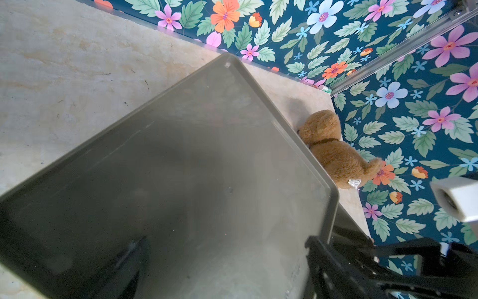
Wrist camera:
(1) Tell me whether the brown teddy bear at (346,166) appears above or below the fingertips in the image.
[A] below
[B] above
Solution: B
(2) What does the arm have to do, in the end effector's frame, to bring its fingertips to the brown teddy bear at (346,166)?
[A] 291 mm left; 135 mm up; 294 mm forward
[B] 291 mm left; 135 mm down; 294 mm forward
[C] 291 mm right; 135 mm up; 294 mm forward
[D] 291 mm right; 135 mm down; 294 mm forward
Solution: D
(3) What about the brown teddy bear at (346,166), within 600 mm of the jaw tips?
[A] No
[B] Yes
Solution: B
